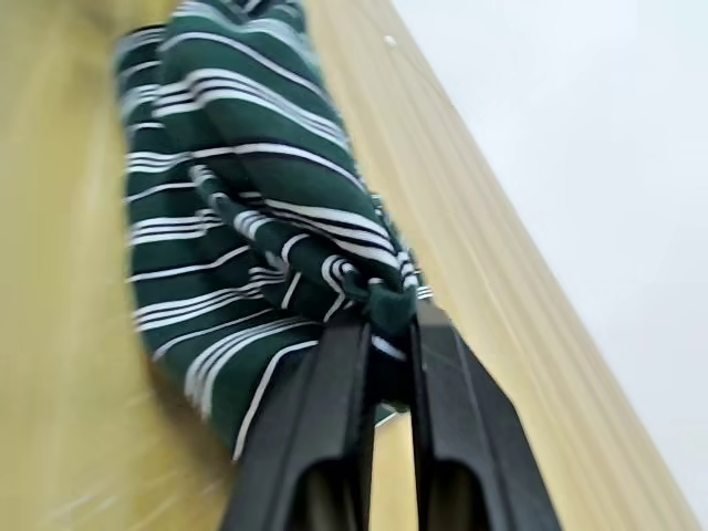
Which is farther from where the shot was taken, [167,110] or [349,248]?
[167,110]

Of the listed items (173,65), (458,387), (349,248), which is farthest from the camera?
(173,65)

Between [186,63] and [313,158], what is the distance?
0.071 m

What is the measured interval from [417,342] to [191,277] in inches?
4.95

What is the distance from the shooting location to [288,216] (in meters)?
0.100

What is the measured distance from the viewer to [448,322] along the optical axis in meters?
0.075

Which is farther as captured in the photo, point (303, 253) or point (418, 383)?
point (303, 253)

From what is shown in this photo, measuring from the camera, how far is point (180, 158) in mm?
177

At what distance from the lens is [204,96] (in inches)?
4.51

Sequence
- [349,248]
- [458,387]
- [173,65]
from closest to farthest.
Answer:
[458,387] → [349,248] → [173,65]

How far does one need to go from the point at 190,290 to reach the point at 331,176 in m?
0.097

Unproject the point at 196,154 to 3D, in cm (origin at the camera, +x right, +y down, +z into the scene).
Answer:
(-7.2, -5.8, 15.1)

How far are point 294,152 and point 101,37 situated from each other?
0.819 feet

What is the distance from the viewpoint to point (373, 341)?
0.253 feet

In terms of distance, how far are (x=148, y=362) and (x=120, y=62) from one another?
0.210 metres

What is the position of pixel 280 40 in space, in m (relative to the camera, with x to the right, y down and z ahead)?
(-0.028, -0.090, 0.124)

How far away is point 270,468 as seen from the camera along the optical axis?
54 millimetres

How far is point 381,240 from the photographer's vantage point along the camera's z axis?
3.40 inches

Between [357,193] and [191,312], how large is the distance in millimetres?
99

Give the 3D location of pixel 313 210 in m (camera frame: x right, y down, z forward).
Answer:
(-0.012, -0.020, 0.093)

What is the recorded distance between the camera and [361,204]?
0.091 meters

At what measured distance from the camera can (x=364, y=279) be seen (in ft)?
0.288

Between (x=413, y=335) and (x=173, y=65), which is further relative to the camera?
(x=173, y=65)
